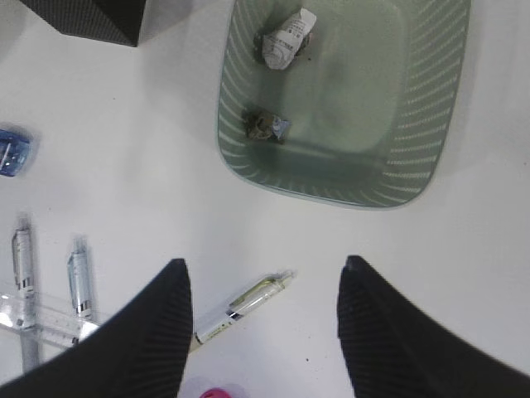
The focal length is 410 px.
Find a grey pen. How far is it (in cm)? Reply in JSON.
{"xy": [78, 261], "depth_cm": 35.0}
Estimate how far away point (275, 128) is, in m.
0.342
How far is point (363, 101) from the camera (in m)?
0.353
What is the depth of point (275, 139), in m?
0.354
